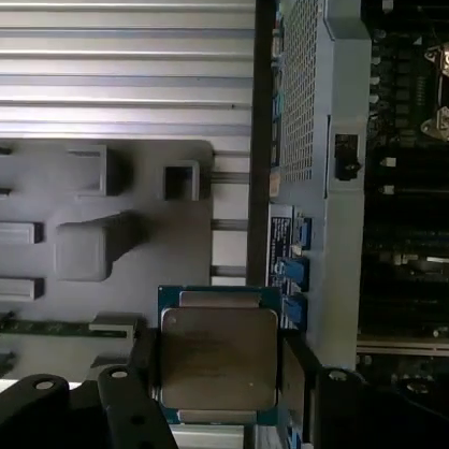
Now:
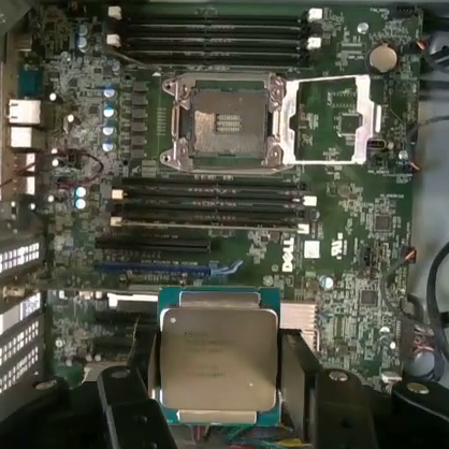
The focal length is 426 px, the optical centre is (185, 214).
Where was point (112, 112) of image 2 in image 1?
[378, 80]
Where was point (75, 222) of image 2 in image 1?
hidden
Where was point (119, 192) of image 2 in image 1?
[394, 160]
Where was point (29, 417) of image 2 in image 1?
on the gripper
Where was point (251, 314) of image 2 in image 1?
moved
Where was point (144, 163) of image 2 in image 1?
[402, 133]
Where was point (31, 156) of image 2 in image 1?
hidden
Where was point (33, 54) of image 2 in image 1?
hidden
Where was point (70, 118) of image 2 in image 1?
hidden
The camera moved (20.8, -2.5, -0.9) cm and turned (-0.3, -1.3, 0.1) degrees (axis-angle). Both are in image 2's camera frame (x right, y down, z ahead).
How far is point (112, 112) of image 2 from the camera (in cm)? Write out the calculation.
Match in image 1: (378, 80)
Lens distortion: small
With the camera's turn undone = (378, 80) rotated by (0.3, 1.3, -0.1) degrees = (390, 76)
Disparity in x = 390 - 112 = 278 px
Pixels from centre = 390 - 185 = 205 px
Depth = (focal length × move right - pixels from centre × move ahead) / disparity = (426 × 20.8 - 205 × (-0.9)) / 278 = (8860.8 - (-184.5)) / 278 = 9045.3 / 278 = 32.5 cm
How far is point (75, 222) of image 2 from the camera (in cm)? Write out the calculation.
Match in image 1: hidden, so can't triangulate
Depth ≈ 33.9 cm
